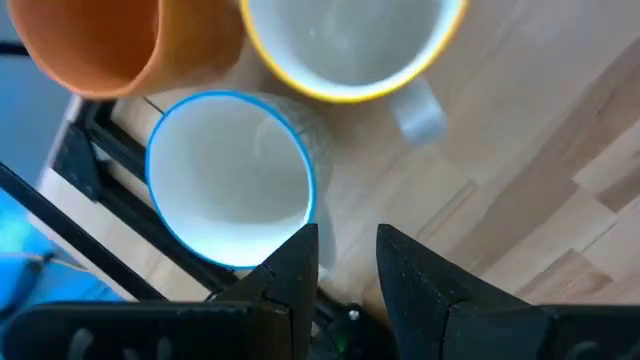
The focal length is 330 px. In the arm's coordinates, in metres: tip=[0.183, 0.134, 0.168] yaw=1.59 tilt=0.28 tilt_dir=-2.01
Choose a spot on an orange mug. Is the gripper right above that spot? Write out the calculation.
Orange mug: pixel (100, 40)
Going straight down, the gripper lands at: (386, 159)
Offset right in the image ≈ -0.172 m
Offset up in the image ≈ 0.085 m
Image right, in the arm's axes = (cos(yaw), sin(yaw)) = (cos(1.59), sin(1.59)) = (-0.019, 1.000)
Image up, in the arm's axes = (-sin(yaw), cos(yaw)) = (-1.000, -0.019)
Move = offset right × image right + offset up × image up = -0.172 × (-0.019, 1.000) + 0.085 × (-1.000, -0.019) = (-0.082, -0.174) m
Goal = tip + move = (0.183, 0.134) + (-0.082, -0.174) = (0.101, -0.040) m
Length of the move = √((-0.082)² + (-0.174)²) = 0.192 m
Lined up (within 0.02 m)? 0.192 ≥ 0.02, so no
